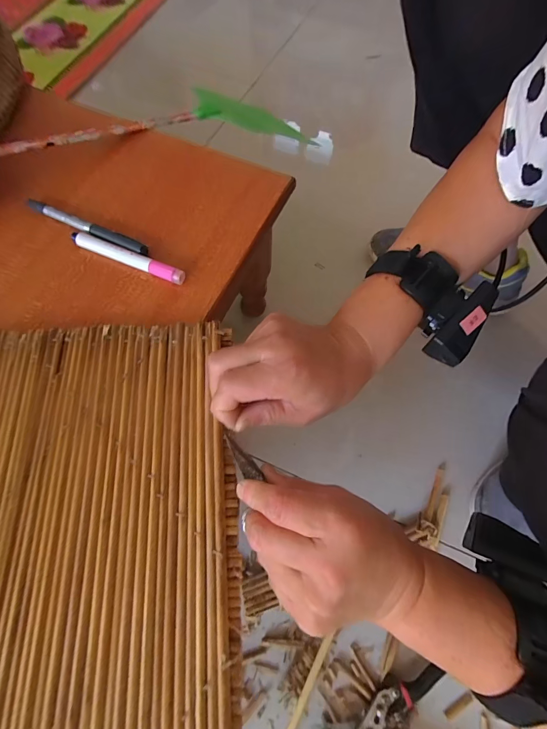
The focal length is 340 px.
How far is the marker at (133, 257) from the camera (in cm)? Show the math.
Opposite edges: (72, 236), (184, 279)
Actual size across the line of sight ≈ 11.0 cm
Size in pixels = √((184 − 72)² + (279 − 236)²) = 120 px
Depth = focal length × actual size ÷ size in pixels = 340 × 11.0 ÷ 120 = 31.2 cm
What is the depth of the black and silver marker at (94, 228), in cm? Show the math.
Opposite edges: (28, 203), (148, 251)
Actual size across the line of sight ≈ 12.4 cm
Size in pixels = √((148 − 28)² + (251 − 203)²) = 129 px
Depth = focal length × actual size ÷ size in pixels = 340 × 12.4 ÷ 129 = 32.7 cm
